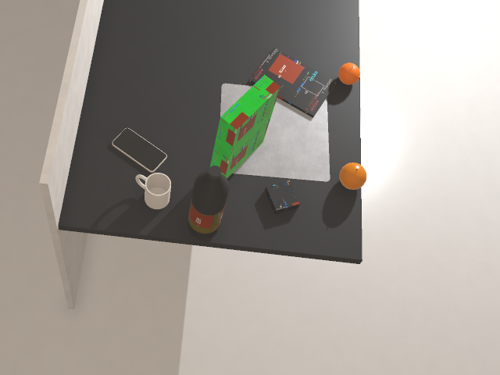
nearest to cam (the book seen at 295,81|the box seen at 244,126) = box
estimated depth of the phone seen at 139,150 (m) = 2.08
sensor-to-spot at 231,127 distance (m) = 1.84
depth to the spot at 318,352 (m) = 2.60
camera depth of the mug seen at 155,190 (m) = 2.03
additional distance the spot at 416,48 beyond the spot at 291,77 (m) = 1.06
